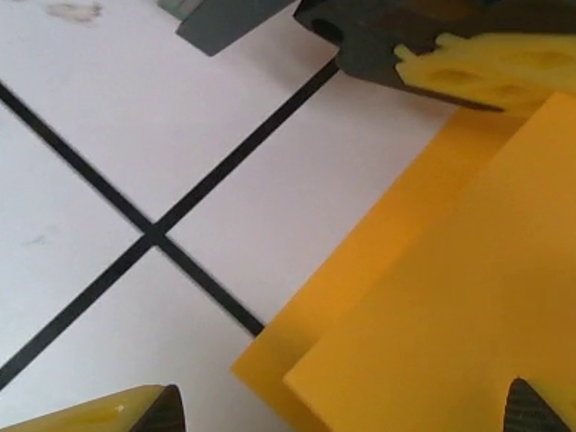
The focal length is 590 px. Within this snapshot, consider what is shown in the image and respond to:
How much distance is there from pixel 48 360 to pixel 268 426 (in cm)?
5.2

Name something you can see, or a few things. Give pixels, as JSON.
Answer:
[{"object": "paper", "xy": [570, 267]}]

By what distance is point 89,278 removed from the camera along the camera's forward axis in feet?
0.47

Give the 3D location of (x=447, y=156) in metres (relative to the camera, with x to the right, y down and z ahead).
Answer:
(0.043, -0.016, 0.155)

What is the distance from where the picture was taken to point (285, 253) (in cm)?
14.6

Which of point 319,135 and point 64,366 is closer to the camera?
point 64,366

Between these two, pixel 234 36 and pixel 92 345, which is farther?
pixel 92 345

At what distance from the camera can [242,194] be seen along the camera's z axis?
0.15m

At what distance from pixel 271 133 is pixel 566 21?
0.10 metres

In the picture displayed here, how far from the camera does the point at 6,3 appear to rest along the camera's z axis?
17.0 centimetres

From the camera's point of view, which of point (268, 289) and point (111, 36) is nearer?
point (268, 289)

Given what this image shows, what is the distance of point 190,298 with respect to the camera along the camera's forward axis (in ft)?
0.47

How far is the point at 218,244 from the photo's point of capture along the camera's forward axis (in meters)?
0.15

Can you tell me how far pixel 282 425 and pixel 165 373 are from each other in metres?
0.03

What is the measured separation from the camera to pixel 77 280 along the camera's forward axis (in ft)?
0.47

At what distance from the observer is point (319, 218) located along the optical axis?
149 mm

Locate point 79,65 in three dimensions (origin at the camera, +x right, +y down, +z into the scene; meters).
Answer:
(-0.057, -0.041, 0.163)

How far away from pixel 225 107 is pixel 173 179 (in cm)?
2.5
